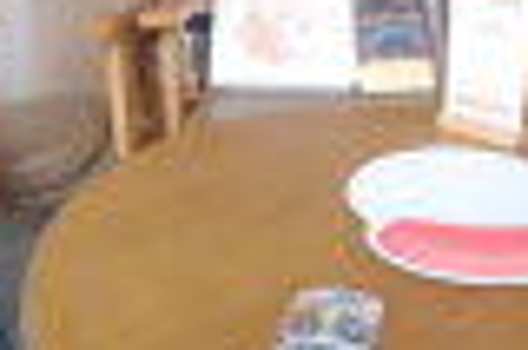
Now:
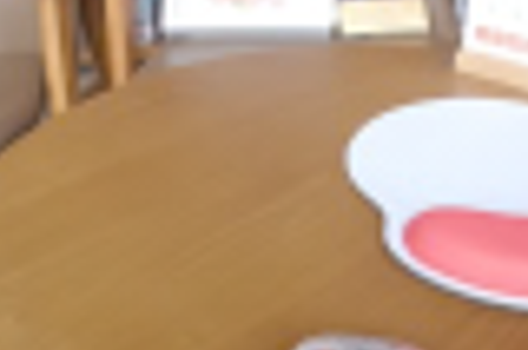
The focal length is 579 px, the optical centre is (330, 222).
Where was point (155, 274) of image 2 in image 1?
[217, 255]
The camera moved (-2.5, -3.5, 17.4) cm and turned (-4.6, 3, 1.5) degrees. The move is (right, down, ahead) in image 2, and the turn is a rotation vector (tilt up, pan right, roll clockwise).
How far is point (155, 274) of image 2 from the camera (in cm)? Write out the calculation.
In image 1: (217, 255)
Lens distortion: too large to triangulate
Estimated depth ~ 29.6 cm
